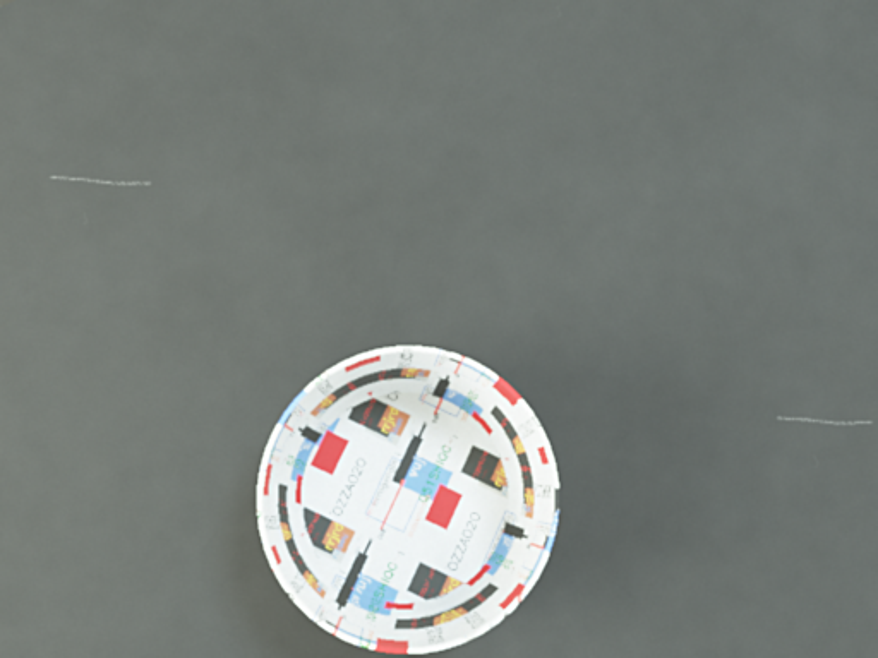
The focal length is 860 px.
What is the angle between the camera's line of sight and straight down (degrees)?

12°

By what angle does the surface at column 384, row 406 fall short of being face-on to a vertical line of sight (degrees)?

0°

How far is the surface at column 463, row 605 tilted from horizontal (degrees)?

78°

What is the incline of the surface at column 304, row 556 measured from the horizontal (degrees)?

75°

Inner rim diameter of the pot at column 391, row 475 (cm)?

12 centimeters

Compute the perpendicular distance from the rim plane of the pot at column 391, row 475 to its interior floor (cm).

7 centimeters

